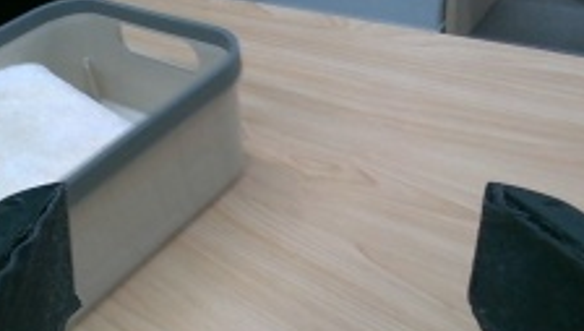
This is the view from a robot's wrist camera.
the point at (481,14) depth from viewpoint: 166.3 centimetres.
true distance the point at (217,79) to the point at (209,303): 11.9 centimetres.
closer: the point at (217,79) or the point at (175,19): The point at (217,79).
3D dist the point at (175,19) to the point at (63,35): 11.3 centimetres.
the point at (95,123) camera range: 33.4 centimetres.
